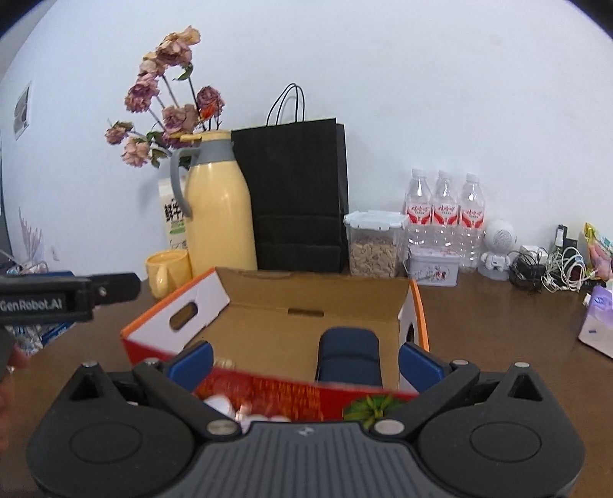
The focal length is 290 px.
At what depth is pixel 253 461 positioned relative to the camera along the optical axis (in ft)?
0.150

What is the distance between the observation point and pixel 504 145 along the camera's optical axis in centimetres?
49.3

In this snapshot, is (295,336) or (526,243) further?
(526,243)

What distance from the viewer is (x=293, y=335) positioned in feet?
1.320

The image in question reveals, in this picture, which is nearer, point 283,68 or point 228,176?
point 228,176

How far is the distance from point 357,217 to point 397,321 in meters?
0.230

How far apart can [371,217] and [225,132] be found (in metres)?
0.333

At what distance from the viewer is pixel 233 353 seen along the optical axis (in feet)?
1.197

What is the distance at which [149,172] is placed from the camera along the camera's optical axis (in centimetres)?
78.5

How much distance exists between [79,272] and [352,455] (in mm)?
1585

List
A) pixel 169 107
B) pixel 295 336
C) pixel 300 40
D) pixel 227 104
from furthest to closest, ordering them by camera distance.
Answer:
pixel 227 104 → pixel 300 40 → pixel 169 107 → pixel 295 336

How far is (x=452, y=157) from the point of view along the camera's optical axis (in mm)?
547

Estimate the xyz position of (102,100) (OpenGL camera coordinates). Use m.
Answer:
(-0.795, 0.687, -0.729)

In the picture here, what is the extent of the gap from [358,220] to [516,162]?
1.399 feet

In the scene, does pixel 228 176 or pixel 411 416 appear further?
pixel 228 176

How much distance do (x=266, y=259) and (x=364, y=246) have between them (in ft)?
0.752

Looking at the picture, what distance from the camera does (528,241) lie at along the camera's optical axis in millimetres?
551

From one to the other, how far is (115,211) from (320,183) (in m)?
0.837

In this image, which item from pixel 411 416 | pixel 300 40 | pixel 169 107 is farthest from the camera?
pixel 300 40

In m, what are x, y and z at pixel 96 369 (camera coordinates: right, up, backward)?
(-0.069, -0.030, -0.071)

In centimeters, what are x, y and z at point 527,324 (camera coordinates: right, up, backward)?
(37.3, -8.1, -37.3)

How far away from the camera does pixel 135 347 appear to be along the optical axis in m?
0.268

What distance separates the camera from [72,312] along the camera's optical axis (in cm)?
9.3
